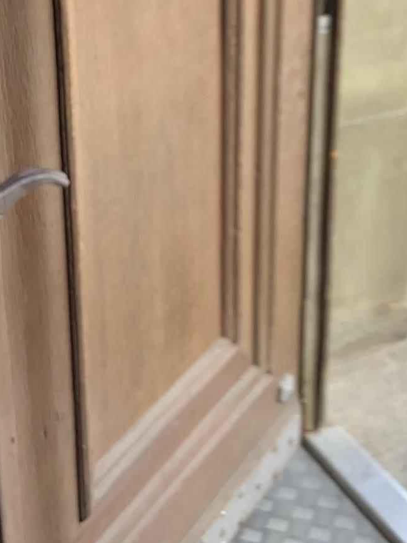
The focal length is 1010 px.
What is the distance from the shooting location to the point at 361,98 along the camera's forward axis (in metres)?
2.25

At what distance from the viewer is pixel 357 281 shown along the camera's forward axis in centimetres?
250

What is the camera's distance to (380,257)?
8.26ft

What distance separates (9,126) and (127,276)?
1.18 ft

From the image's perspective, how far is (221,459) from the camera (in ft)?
6.24

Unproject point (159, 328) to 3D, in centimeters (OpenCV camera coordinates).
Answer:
(-7, 8, 155)

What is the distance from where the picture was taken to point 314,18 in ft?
5.98

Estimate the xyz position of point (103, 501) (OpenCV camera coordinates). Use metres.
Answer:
(-0.14, 0.32, 1.48)

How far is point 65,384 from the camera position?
133 centimetres

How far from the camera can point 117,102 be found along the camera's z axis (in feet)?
4.19

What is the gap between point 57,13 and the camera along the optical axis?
109 cm

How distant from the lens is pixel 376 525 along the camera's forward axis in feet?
6.88

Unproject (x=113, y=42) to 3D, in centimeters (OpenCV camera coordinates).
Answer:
(-11, -28, 123)
